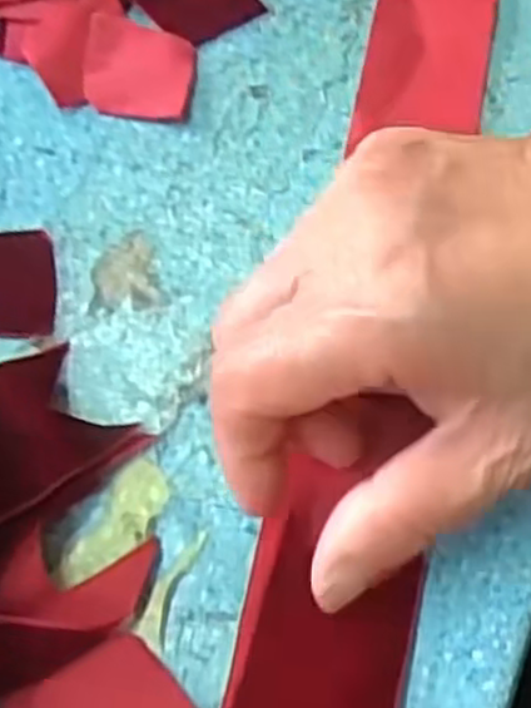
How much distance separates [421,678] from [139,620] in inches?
2.85

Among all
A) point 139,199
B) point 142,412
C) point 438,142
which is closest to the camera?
point 438,142

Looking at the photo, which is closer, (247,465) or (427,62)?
(247,465)

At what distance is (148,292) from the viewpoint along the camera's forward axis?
28.0 cm

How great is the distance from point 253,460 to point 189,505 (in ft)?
0.11

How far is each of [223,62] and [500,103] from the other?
0.09m

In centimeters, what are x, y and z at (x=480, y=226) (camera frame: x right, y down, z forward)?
(4.5, -2.7, 19.5)

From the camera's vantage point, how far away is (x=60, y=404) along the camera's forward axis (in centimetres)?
26.8

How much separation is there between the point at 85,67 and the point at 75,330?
92 millimetres

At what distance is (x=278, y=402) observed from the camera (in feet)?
0.68

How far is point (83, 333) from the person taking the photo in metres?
0.28

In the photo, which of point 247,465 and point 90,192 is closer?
point 247,465

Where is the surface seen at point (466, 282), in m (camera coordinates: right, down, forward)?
(0.041, -0.015, 0.190)

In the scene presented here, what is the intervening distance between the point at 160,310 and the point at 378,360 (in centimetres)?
9.9

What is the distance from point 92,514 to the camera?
252 millimetres

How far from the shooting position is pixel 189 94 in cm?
30.9

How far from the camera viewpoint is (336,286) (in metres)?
0.20

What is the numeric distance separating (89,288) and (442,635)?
5.53 inches

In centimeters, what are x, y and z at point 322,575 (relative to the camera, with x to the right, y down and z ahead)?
(1.3, 5.1, 21.5)

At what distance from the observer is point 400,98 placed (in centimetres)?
30.7

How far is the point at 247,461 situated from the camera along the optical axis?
0.23 meters

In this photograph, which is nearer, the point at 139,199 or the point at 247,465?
the point at 247,465

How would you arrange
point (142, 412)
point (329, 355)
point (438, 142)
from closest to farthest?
point (329, 355) < point (438, 142) < point (142, 412)
